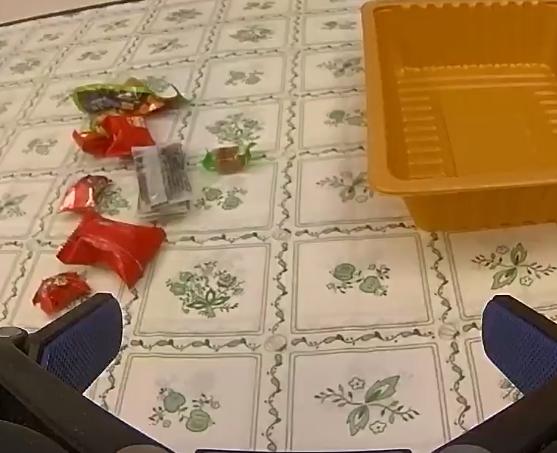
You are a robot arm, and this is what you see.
Checking the grey sachet near (161, 177) against the small red candy near (61, 290), the one with less depth is the small red candy.
The green packet near (127, 100) is at a depth of 51 cm.
Going straight from the green-wrapped candy near (232, 160) to the small red candy near (61, 290) covers 17 cm.
From where the picture was taken, point (316, 414) is about 29 cm away.
The real-world distance between the grey sachet near (161, 177) and point (316, 414) is approximately 22 cm.
